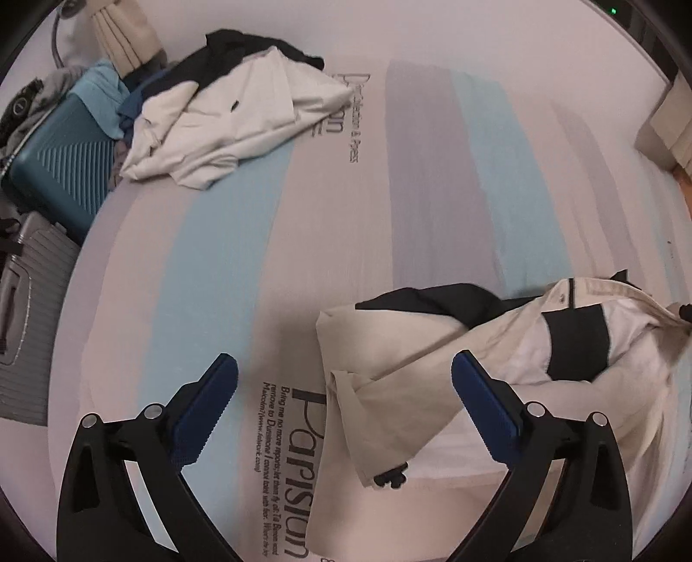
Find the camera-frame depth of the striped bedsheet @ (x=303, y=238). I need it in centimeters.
31.1cm
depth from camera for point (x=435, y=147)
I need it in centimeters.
36.3cm
